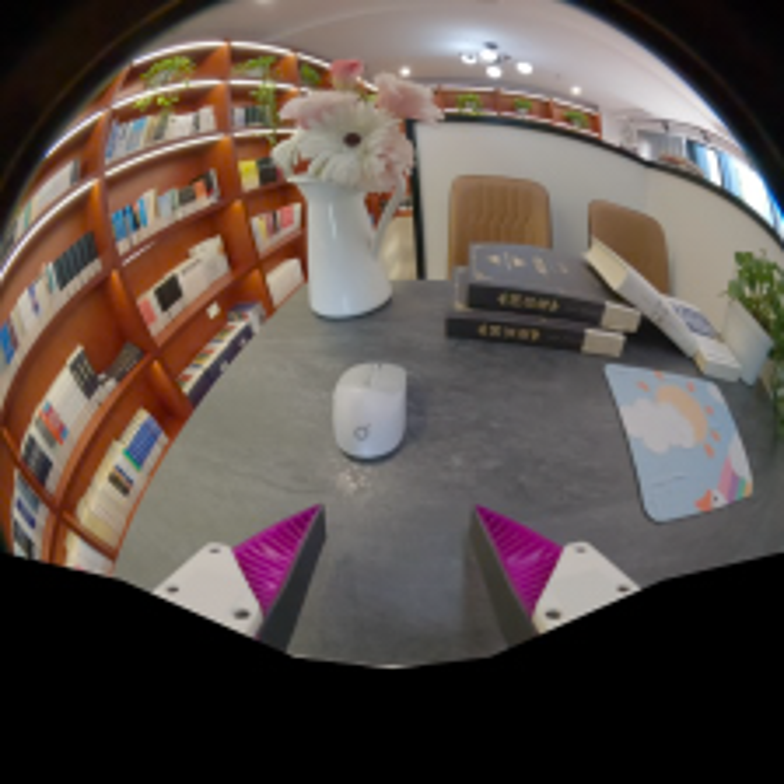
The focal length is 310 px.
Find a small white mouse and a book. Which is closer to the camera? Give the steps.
Small white mouse: pixel (369, 400), depth: about 25.2 cm
Book: pixel (460, 320), depth: about 34.5 cm
Comparison: 25.2 < 34.5
Closer to the camera: small white mouse
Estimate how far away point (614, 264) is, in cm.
30.5
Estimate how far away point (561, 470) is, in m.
0.221
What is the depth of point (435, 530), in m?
0.202
